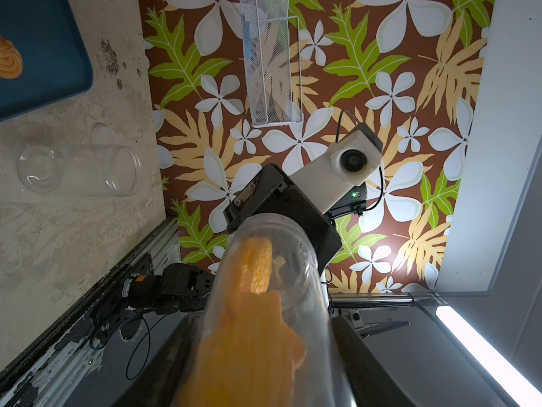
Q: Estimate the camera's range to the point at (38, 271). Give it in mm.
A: 290 mm
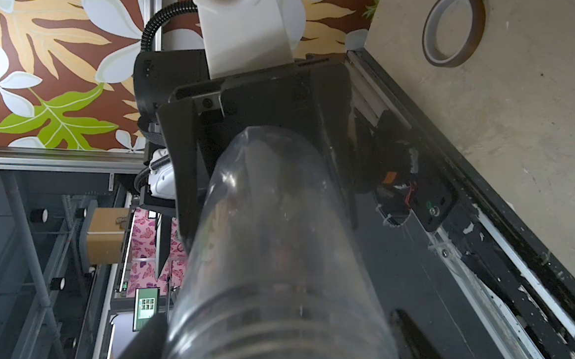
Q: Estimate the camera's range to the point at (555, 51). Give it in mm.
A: 322 mm
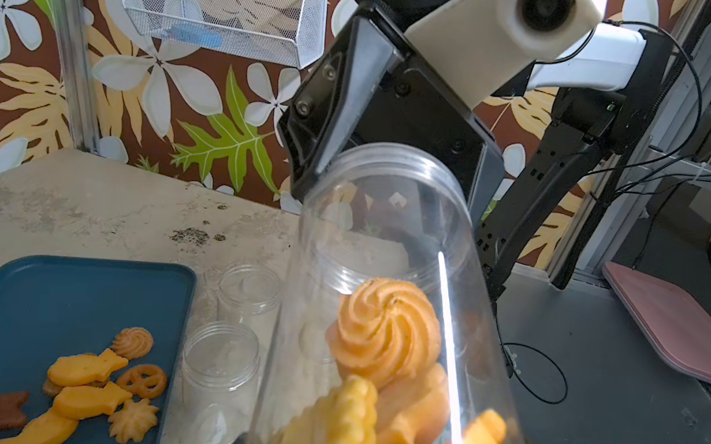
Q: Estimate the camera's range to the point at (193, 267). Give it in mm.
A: 606 mm
